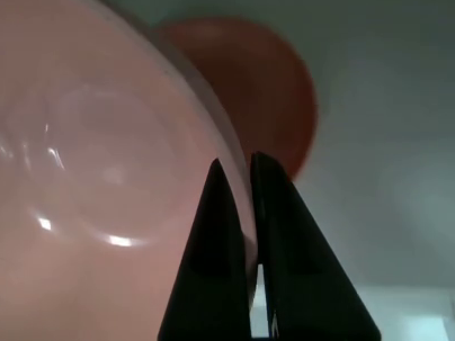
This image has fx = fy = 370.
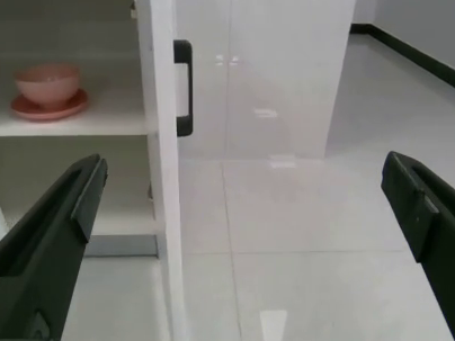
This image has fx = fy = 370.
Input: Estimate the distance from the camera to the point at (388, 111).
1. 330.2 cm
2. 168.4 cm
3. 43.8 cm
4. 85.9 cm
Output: 2. 168.4 cm
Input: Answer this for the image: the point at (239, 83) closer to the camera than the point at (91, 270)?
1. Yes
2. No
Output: 2. No
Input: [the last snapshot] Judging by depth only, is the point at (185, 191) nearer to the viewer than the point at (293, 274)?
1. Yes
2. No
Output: 2. No
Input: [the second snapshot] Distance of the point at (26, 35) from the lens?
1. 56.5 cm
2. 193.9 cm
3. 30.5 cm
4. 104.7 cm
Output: 4. 104.7 cm
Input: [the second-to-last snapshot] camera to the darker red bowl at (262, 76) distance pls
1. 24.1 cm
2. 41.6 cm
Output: 1. 24.1 cm
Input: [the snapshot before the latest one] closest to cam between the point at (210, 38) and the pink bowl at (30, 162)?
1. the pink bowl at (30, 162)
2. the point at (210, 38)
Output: 1. the pink bowl at (30, 162)
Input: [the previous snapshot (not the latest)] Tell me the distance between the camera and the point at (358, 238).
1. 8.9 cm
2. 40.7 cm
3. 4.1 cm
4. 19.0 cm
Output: 4. 19.0 cm
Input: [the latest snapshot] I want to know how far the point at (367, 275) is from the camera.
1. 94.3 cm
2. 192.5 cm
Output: 1. 94.3 cm
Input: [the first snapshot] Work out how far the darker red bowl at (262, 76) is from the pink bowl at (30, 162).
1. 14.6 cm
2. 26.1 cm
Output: 1. 14.6 cm
